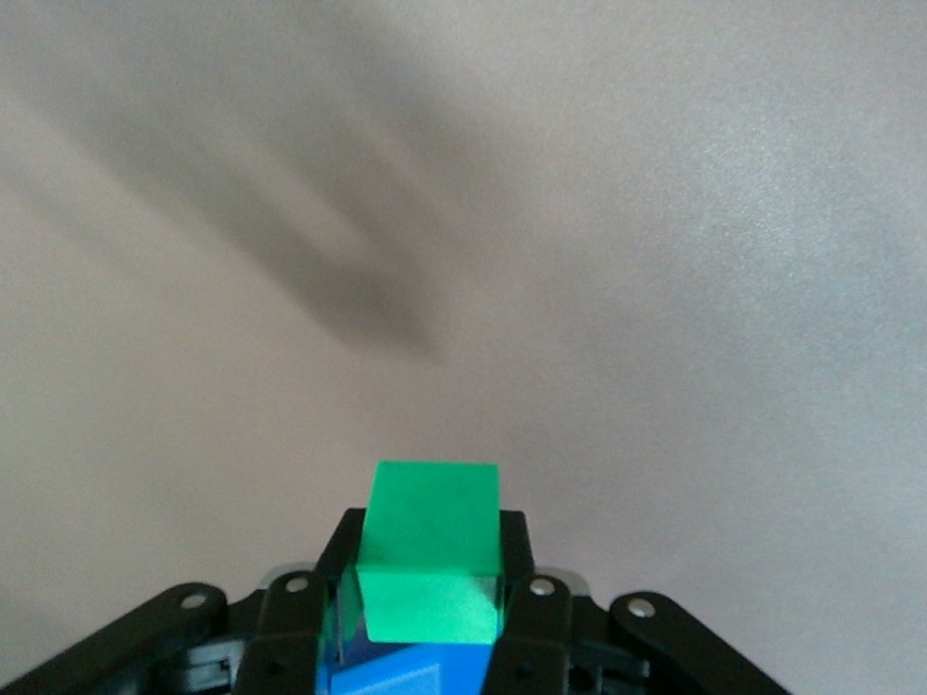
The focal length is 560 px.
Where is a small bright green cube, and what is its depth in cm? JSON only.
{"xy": [429, 561], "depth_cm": 13.5}
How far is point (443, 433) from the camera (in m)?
0.250
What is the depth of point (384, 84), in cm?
17.3
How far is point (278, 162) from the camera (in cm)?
19.2
